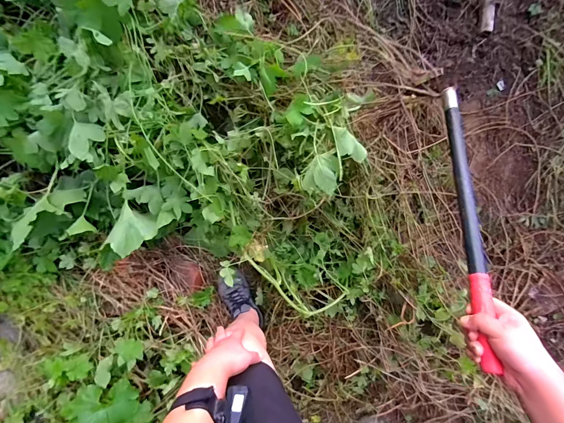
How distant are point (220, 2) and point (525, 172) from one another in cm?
119.4

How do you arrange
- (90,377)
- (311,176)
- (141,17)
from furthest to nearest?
(90,377)
(141,17)
(311,176)

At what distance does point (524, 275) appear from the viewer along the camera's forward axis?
3.493ft

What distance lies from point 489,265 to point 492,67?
29.30 inches

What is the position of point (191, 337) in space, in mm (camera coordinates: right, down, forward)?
(-285, 405, 972)

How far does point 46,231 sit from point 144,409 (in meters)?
0.671

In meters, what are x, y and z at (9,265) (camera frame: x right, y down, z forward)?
(-0.837, 0.172, 1.000)

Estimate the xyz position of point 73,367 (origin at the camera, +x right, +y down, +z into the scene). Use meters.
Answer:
(-0.675, 0.513, 1.022)

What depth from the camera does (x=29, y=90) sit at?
0.958 m

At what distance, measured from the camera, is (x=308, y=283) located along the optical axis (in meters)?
0.953

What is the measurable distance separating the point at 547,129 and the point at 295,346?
1.200 metres

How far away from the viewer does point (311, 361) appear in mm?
1068

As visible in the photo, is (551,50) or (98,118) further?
(551,50)

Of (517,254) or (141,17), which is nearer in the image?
(141,17)

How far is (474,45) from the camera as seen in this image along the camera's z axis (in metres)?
1.127

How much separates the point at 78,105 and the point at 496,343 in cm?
112.9

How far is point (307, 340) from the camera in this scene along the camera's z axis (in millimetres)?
990

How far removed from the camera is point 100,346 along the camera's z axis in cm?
107.6

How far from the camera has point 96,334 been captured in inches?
42.61

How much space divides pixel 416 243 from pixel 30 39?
51.09 inches

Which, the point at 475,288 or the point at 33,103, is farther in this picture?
the point at 33,103

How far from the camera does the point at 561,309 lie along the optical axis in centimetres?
103.5

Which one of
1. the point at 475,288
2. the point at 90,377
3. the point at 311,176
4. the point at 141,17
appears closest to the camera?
the point at 475,288
